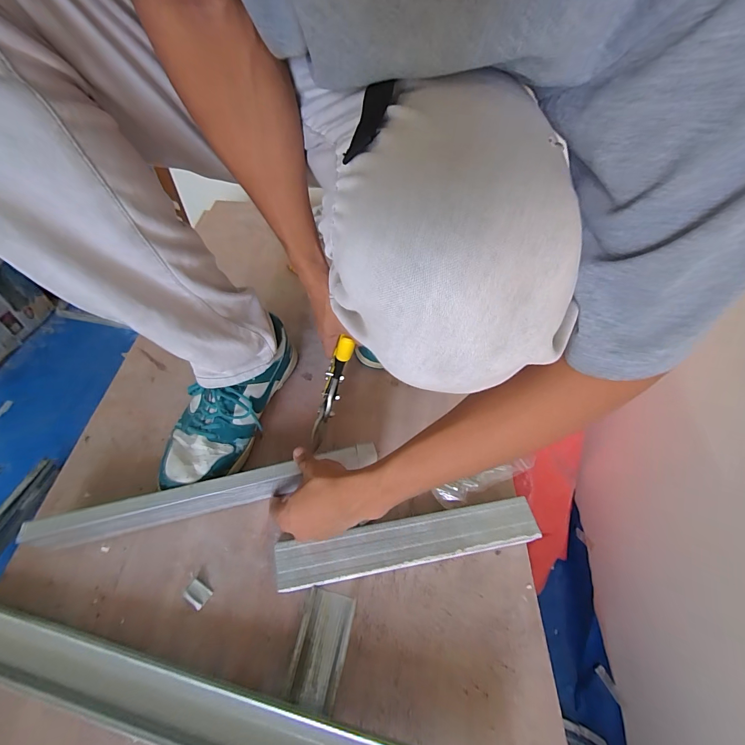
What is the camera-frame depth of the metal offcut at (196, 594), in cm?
38.6
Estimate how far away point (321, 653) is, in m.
0.345
